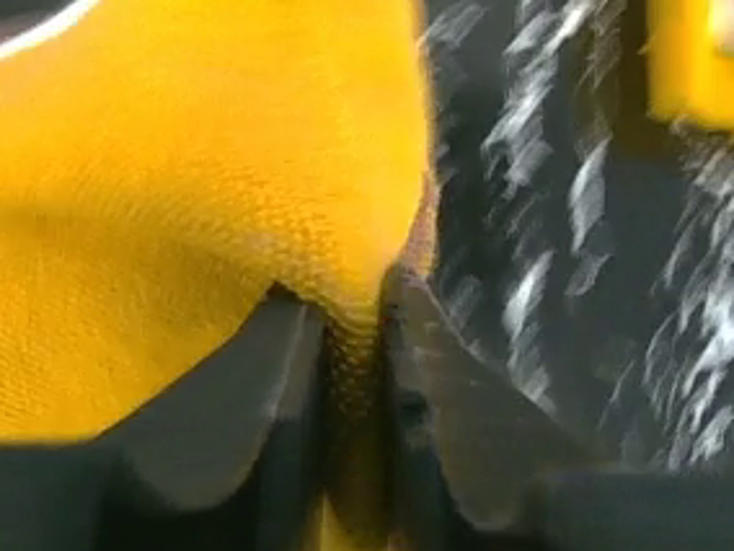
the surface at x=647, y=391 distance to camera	55.3 centimetres
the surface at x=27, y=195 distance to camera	15.6 centimetres
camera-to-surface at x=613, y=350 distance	54.7 centimetres
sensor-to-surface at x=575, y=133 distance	54.4 centimetres
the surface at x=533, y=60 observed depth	53.8 centimetres
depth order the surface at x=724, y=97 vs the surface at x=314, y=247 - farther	the surface at x=724, y=97
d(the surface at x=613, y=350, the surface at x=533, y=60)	16.2 centimetres
